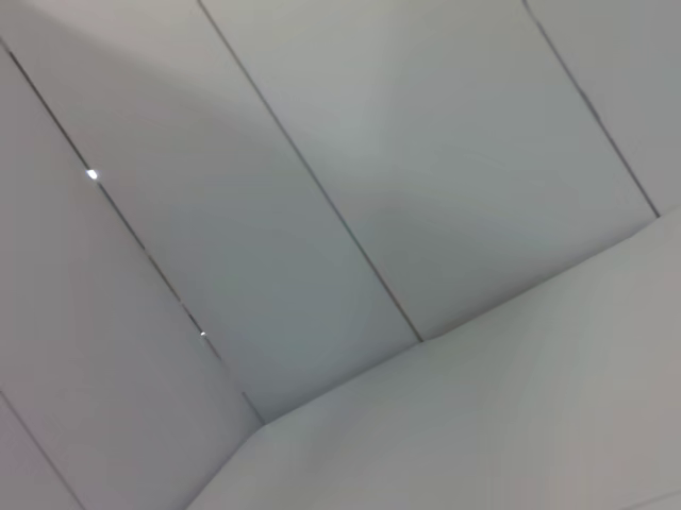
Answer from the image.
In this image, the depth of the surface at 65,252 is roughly 107.3 cm.
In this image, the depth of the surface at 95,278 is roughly 109.6 cm.
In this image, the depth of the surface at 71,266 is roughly 107.1 cm.
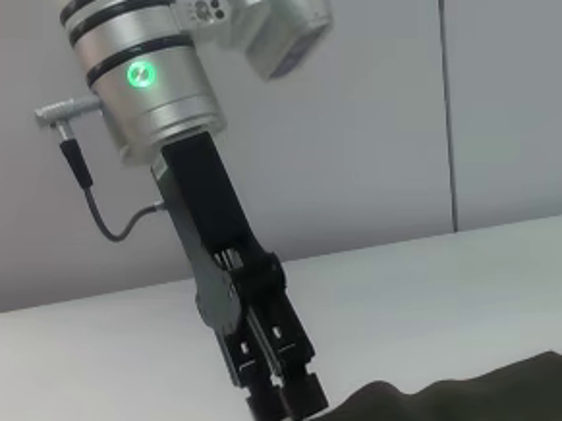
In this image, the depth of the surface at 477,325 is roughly 74.4 cm.
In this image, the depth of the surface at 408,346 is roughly 72.3 cm.
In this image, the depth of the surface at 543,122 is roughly 94.2 cm.
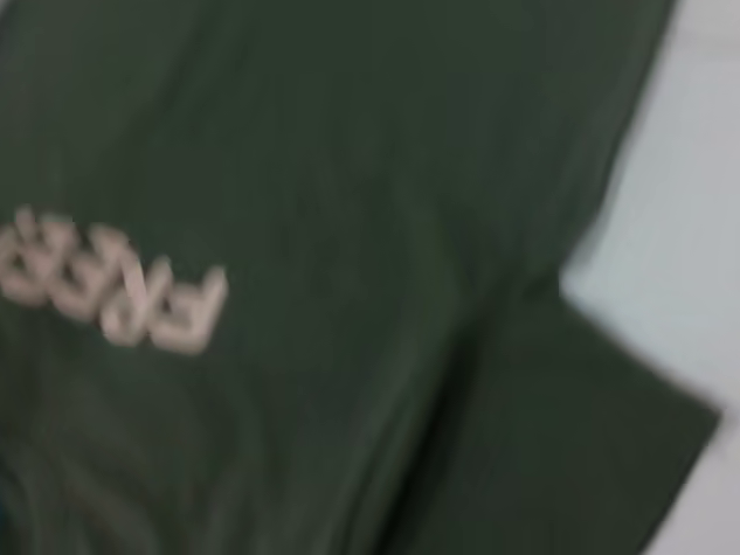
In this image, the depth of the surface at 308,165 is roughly 44.0 cm.
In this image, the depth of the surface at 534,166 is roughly 39.1 cm.
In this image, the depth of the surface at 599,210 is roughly 36.7 cm.
